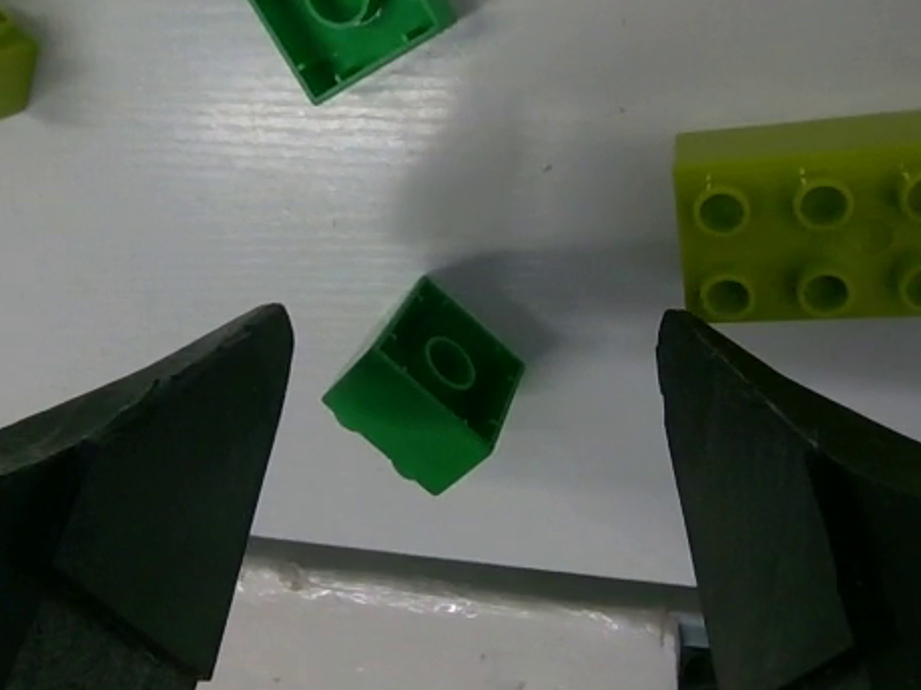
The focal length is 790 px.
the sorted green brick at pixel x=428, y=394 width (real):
3.2cm
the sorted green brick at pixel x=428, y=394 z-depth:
15.8cm
